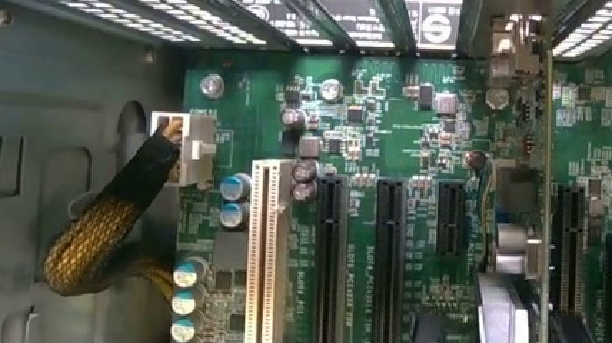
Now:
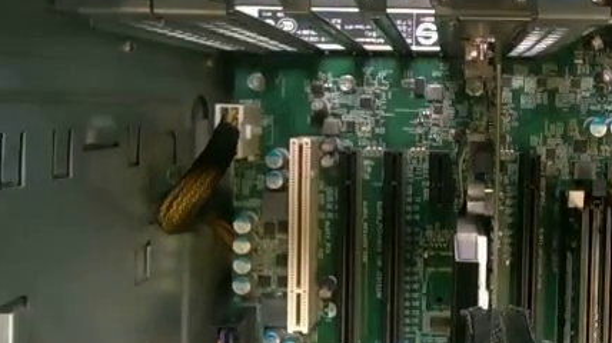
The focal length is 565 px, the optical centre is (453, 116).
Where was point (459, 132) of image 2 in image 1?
[476, 156]
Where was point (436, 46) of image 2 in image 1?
[449, 44]
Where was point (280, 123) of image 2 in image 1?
[242, 140]
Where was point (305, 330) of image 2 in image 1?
out of view
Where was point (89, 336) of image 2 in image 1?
out of view
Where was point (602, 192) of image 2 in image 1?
out of view
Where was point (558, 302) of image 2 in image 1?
out of view
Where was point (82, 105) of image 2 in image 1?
out of view
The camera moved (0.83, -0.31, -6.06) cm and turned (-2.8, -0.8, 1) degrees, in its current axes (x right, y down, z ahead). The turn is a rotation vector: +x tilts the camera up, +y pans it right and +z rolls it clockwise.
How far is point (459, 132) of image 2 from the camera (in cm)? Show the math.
Match in image 1: (476, 156)
Lens distortion: small
Without the rotation = (476, 156) rotated by (2.8, 0.8, -1) degrees = (484, 128)
Shift in x = 484 - 459 = 25 px
Pixels from centre = 484 - 453 = 31 px
Depth = (focal length * move right - pixels from centre * move ahead) / shift = (565 * 0.83 - 31 * (-6.06)) / 25 = (468.95 - (-187.86)) / 25 = 656.81 / 25 = 26.3 cm
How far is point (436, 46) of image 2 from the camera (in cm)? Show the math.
Match in image 1: (449, 44)
Lens distortion: small
Without the rotation = (449, 44) rotated by (2.8, 0.8, -1) degrees = (455, 16)
Shift in y = 16 - 46 = -30 px
Pixels from centre = 16 - 116 = -100 px
Depth = (focal length * move down - pixels from centre * move ahead) / shift = (565 * (-0.31) - (-100) * (-6.06)) / (-30) = (-175.15 - 606) / (-30) = -781.15 / (-30) = 26.0 cm
